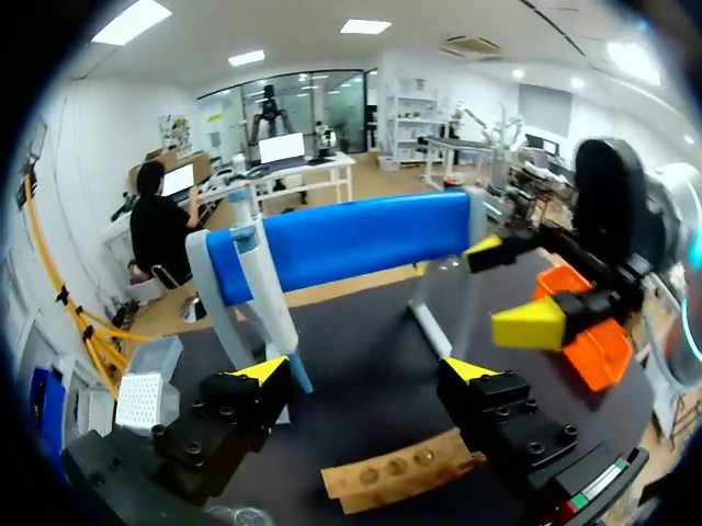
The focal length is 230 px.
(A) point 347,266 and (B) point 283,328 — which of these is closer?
(B) point 283,328

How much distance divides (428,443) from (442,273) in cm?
40.1

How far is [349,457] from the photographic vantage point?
245mm

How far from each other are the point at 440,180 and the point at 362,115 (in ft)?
9.81

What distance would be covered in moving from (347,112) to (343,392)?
5.91 m

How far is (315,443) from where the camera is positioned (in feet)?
0.85

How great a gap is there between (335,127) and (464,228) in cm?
573.2

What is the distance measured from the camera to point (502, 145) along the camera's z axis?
2066mm

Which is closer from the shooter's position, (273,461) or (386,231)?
(386,231)

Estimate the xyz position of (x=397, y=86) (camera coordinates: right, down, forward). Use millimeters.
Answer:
(654, -3507, 3245)

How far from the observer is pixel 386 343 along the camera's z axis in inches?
15.46

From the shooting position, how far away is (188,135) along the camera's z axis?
9.857 ft

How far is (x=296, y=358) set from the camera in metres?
0.22

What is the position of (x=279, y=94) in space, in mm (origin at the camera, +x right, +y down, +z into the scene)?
(-1884, -4072, 3854)

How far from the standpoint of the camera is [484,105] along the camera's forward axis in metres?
3.73

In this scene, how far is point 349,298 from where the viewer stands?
47.9cm

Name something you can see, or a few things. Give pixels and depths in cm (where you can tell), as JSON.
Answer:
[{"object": "white-and-blue pipette", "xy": [247, 247], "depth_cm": 15.0}, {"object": "small coloured label strip", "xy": [581, 494]}]

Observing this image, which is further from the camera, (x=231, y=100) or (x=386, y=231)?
(x=231, y=100)
